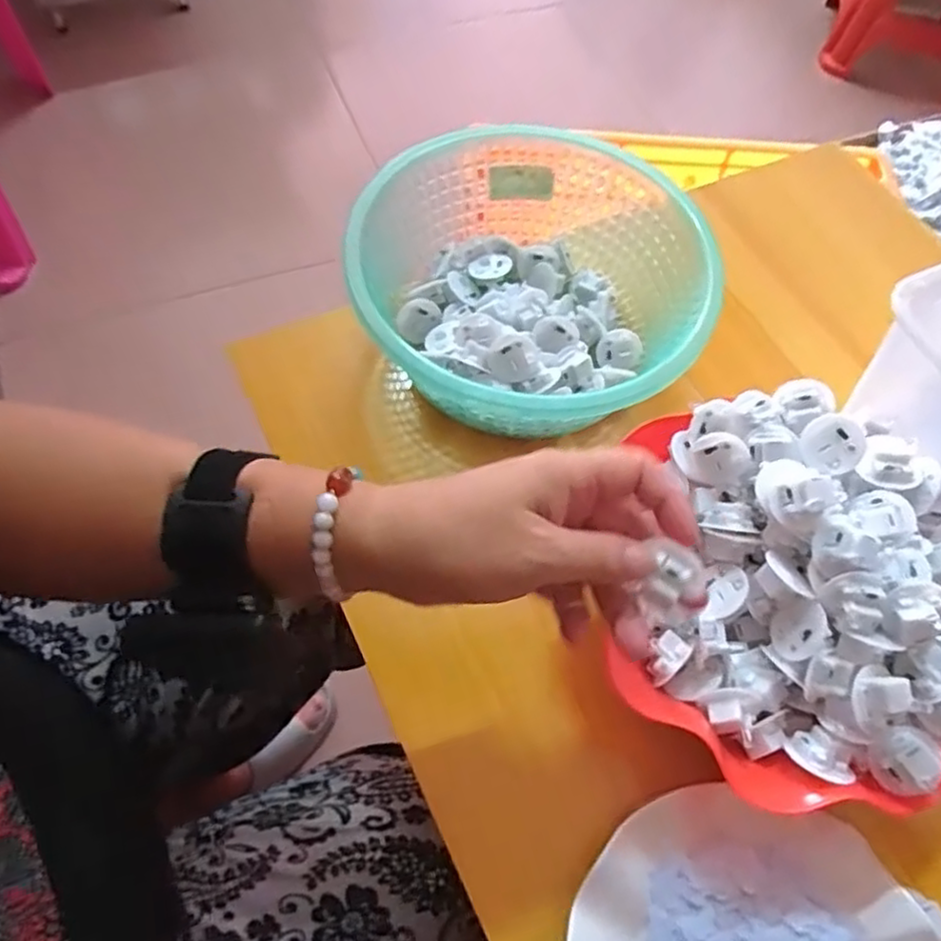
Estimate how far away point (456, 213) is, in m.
0.436
